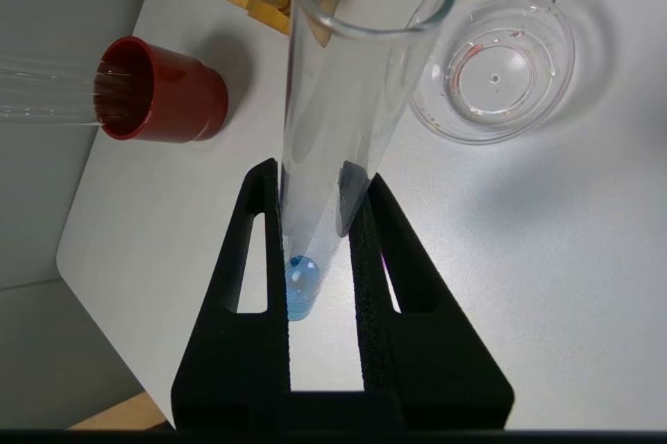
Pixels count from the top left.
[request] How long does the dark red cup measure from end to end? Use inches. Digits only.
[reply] 4.4
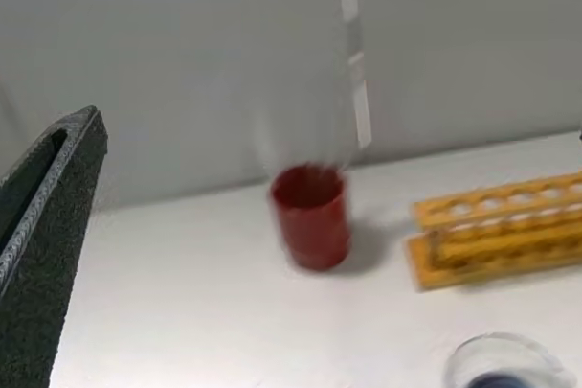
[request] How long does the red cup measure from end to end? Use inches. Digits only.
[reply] 4.4
